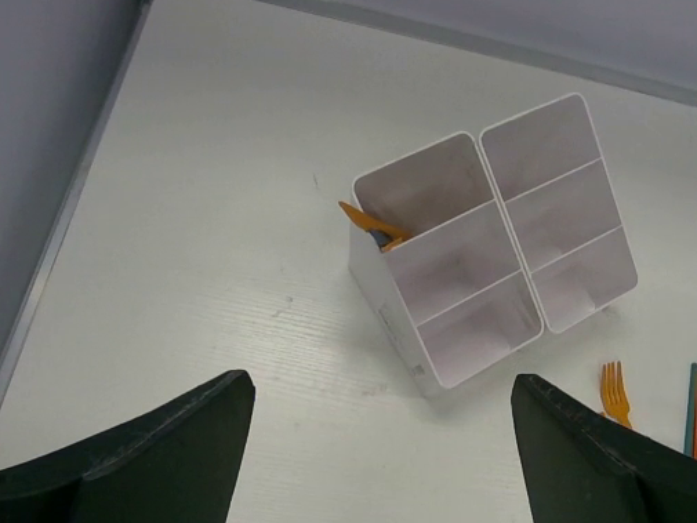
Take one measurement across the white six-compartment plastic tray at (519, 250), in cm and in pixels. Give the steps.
Actual size ≈ 16.1 cm
Edge pixels: (446, 139), (534, 337)
Apparent size = √((534 − 446)² + (337 − 139)²) = 217 px
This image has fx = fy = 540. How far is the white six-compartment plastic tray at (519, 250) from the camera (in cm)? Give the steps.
Distance = focal length × actual size ÷ apparent size = 540 × 16.1 ÷ 217 = 40.1 cm
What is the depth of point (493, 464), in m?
0.440
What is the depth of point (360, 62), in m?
0.535
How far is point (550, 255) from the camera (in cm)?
50.2
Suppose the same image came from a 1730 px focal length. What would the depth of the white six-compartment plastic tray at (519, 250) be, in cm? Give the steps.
Distance = focal length × actual size ÷ apparent size = 1730 × 16.1 ÷ 217 = 128.4 cm
